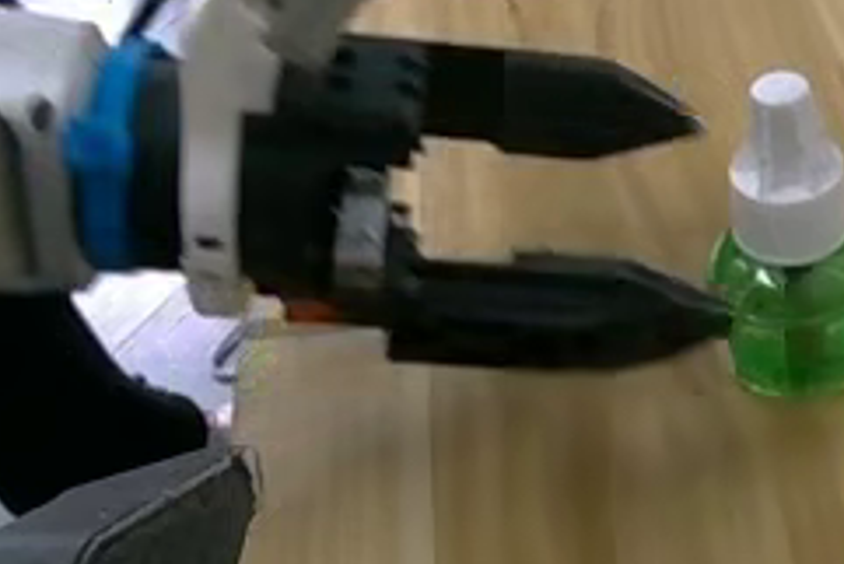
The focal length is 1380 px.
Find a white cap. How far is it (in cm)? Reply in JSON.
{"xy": [793, 180], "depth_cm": 30.5}
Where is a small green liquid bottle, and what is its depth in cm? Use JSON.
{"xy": [800, 267], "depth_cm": 31.4}
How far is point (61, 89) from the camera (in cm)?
29.6
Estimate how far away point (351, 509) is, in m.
0.326
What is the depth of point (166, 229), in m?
0.303
